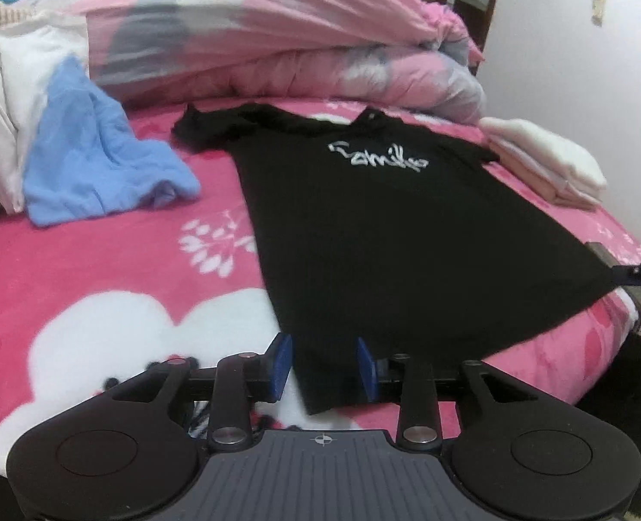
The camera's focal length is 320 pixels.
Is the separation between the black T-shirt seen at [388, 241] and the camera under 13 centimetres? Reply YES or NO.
NO
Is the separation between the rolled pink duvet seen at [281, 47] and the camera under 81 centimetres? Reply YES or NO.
YES
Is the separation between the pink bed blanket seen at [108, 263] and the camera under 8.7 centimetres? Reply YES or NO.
NO
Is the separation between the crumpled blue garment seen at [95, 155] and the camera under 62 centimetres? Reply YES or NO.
YES
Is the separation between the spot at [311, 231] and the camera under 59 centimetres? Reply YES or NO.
YES
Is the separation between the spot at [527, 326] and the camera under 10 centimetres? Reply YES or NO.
NO
